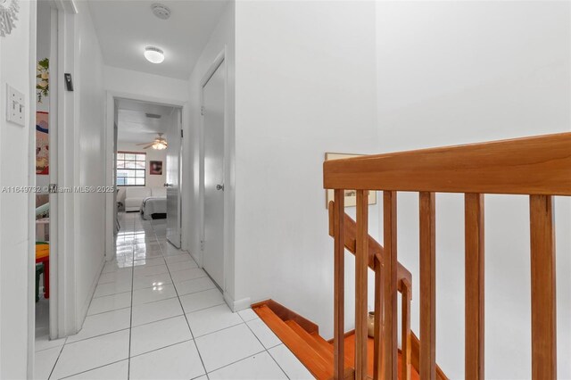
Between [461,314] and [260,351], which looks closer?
[260,351]

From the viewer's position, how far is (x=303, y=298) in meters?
2.13

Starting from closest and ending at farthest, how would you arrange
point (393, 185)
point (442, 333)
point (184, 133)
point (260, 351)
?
point (393, 185) < point (260, 351) < point (442, 333) < point (184, 133)

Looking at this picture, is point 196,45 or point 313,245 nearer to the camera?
point 313,245

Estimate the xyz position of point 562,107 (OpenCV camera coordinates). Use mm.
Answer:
(1845, -550, 1617)

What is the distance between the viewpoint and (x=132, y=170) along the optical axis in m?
8.40

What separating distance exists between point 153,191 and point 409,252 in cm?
788

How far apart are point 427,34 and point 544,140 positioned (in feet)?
8.55

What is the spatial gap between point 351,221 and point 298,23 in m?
1.98

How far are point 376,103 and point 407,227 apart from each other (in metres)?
1.42

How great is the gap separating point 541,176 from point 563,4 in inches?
84.7

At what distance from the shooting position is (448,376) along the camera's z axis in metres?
2.16

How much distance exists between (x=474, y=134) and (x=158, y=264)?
3440 millimetres

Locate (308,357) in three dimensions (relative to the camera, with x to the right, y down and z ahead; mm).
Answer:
(127, 930, 1351)

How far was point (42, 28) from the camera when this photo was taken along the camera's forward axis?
2057 millimetres

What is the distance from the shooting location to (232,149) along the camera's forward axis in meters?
1.86

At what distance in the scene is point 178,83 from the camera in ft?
11.0

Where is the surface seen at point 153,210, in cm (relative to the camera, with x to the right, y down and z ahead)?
(-339, 54, 626)

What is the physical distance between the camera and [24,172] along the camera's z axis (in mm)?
882

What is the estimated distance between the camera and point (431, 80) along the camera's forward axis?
2365mm

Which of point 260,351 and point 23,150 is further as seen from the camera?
point 260,351

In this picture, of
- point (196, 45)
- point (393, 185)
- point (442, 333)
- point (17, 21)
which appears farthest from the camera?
point (196, 45)

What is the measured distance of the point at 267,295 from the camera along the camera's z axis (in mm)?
1932
